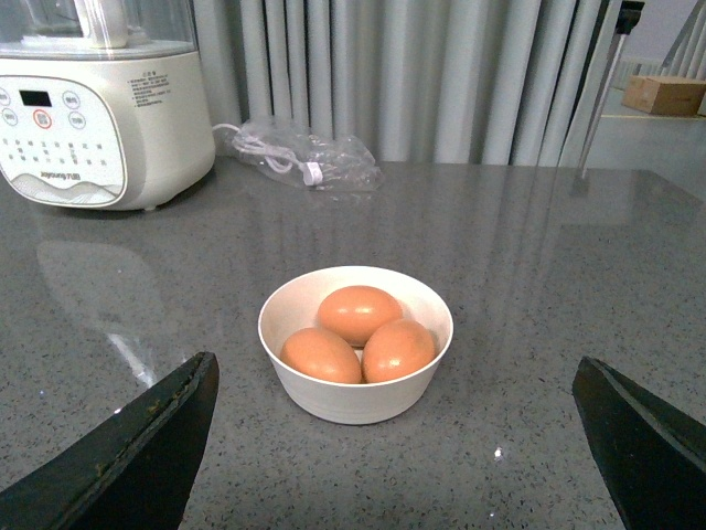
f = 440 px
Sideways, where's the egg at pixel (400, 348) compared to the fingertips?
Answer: 1.9 centimetres right
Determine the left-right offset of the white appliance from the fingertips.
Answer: 25.3 centimetres left
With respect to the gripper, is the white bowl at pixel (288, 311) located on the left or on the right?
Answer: left
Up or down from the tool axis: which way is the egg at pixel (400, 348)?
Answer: down
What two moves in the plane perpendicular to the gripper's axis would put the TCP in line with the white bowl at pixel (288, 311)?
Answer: 5.2 centimetres left, 10.2 centimetres down
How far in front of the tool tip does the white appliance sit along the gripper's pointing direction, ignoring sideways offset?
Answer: 36.6 centimetres
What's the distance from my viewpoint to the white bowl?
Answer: 29.5 centimetres
